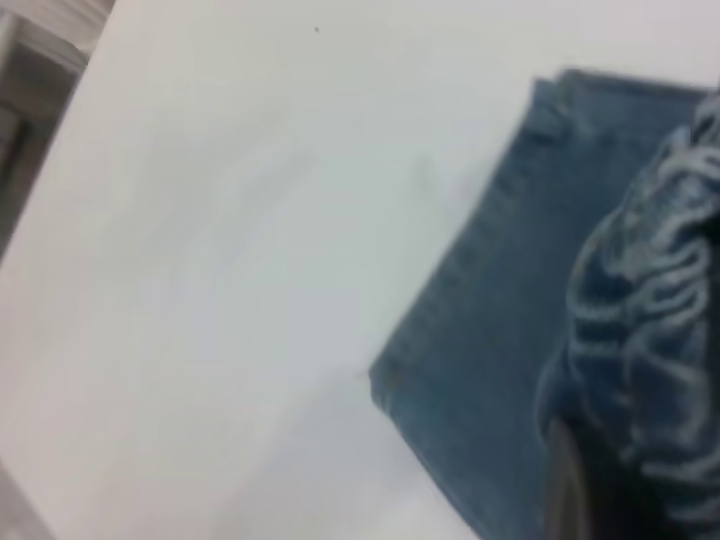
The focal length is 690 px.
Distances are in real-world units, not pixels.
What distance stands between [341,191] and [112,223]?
28.5 cm

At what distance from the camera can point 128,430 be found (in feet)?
1.727

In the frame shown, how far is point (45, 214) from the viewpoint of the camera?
0.738 meters

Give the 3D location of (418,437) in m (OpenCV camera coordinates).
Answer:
(0.029, 0.084, 0.346)

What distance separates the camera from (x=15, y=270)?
2.470 ft

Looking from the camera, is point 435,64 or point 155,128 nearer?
point 435,64

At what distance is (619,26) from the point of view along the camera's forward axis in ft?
1.121

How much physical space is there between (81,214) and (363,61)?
0.359 metres

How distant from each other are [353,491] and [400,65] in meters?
0.256

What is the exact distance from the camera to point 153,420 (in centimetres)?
50.8

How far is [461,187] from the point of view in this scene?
37.7 cm

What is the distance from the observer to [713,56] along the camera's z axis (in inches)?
12.06

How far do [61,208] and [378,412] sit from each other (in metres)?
0.483

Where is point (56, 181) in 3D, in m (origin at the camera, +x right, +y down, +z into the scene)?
(-0.320, -0.094, 0.739)

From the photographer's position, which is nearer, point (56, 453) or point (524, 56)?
point (524, 56)

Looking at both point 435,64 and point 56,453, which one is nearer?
point 435,64

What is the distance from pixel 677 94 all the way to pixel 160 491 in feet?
1.302

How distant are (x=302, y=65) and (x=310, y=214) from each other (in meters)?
0.122

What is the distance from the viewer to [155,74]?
657mm

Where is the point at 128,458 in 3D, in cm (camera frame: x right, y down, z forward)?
(-17.1, 14.0, 51.7)

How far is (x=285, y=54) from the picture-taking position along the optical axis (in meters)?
0.524
